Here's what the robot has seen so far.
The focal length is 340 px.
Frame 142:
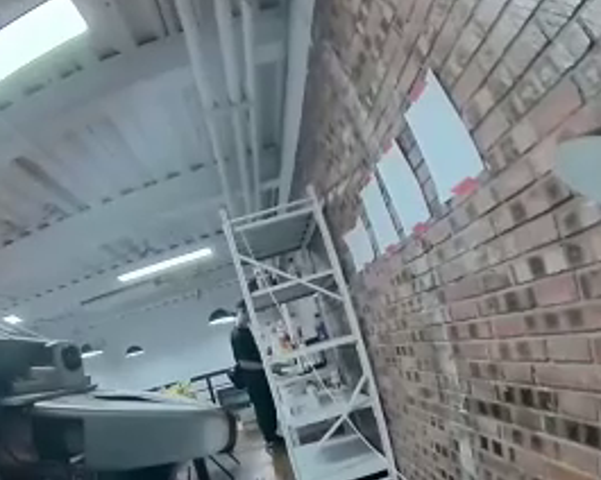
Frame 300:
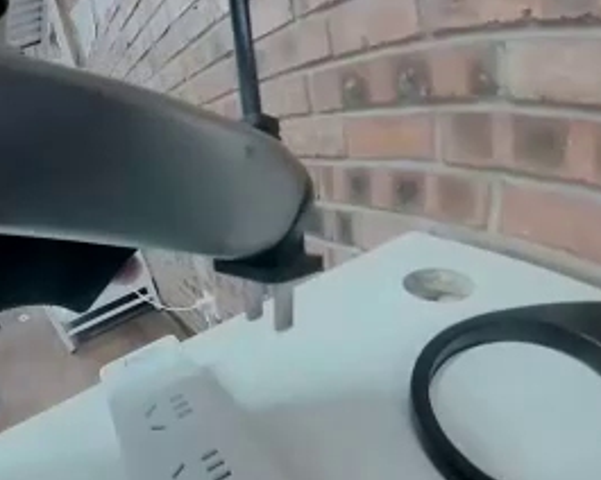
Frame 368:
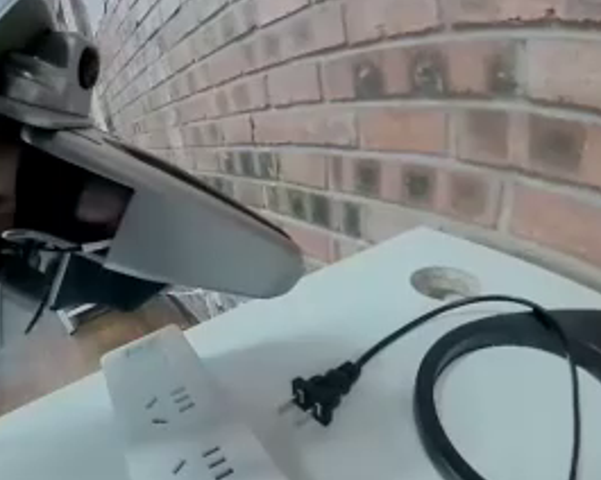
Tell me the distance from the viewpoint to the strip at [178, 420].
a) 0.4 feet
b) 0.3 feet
a)
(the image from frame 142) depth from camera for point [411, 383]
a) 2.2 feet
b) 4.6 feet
b)
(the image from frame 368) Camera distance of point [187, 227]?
0.3 feet.
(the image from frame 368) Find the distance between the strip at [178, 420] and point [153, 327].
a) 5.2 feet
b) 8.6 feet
a)
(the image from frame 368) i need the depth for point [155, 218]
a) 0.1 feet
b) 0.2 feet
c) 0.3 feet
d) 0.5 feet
c)
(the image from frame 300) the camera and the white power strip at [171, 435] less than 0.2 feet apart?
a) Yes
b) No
b)
